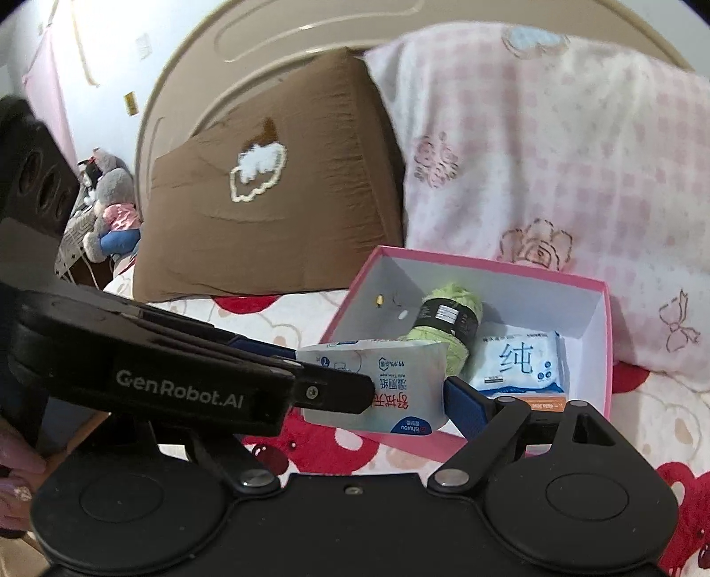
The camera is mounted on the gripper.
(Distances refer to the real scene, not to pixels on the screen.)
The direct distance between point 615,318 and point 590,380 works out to ninety-two millimetres.
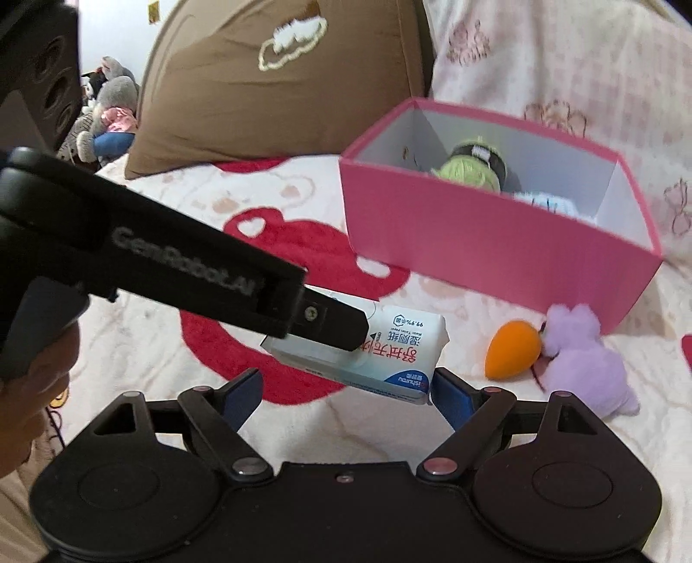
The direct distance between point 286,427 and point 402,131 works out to three hundred fifty-four millimetres.
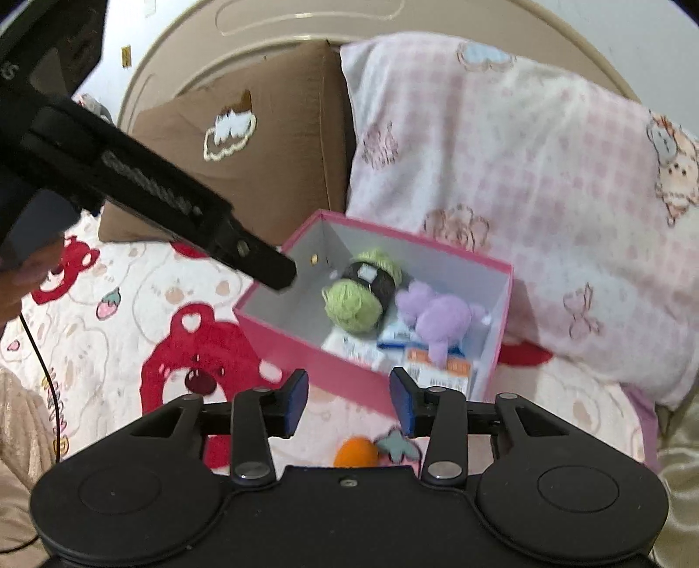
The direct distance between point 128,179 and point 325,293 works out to three hundred fifty-seven millimetres.
